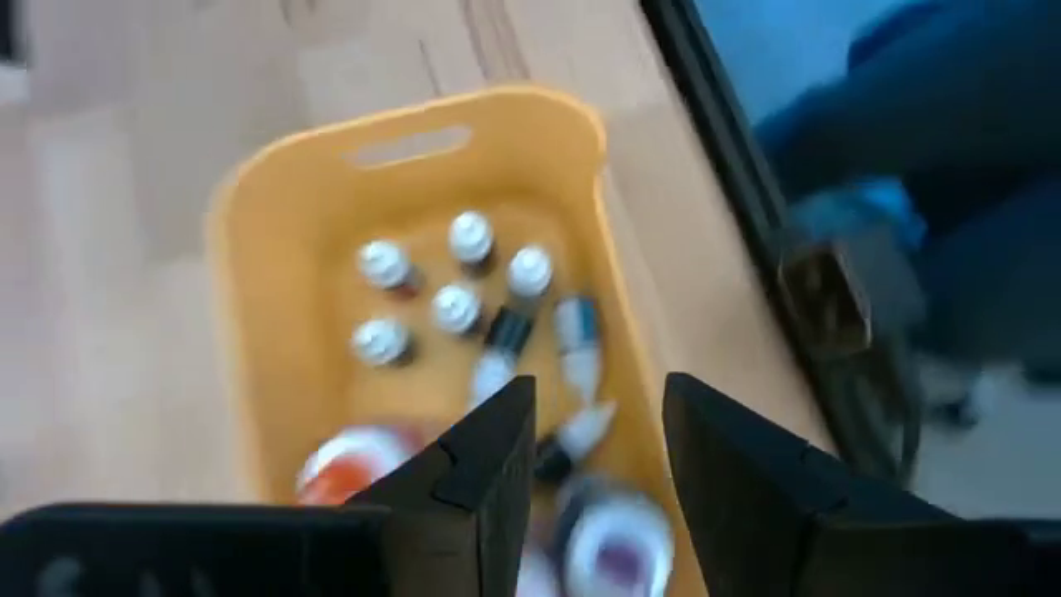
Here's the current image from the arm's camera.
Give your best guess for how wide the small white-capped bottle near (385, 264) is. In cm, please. 1.8
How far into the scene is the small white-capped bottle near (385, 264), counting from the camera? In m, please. 0.219
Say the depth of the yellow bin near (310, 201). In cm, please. 21.8
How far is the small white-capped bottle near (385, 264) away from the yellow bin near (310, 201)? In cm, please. 4.0
